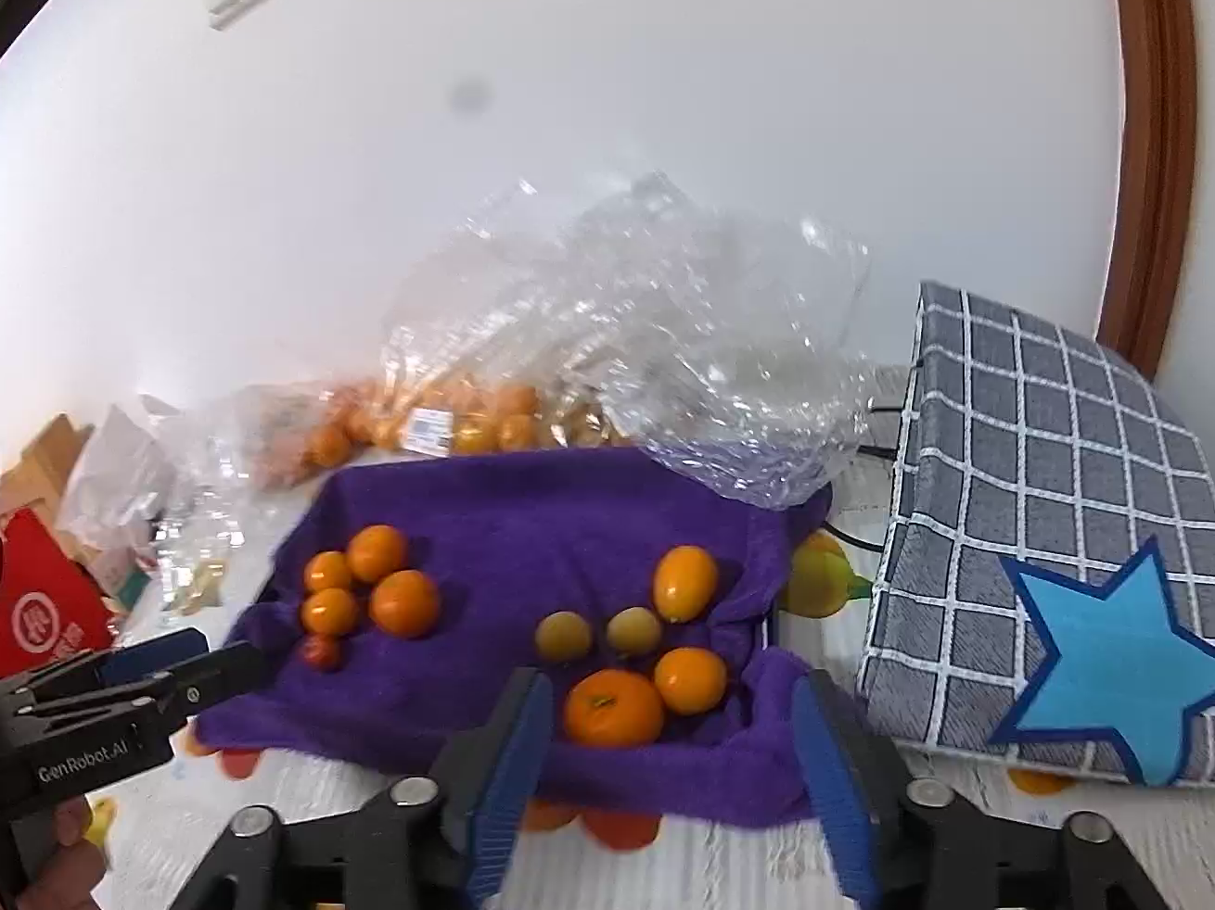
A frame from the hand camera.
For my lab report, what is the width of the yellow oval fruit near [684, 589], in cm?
About 3.3 centimetres

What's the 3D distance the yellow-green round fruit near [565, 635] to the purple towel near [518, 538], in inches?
About 4.1 inches

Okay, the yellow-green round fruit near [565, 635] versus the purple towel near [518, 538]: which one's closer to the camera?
The yellow-green round fruit

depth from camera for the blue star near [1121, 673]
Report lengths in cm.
About 21.2 centimetres

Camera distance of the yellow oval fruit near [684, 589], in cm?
About 28.7 centimetres

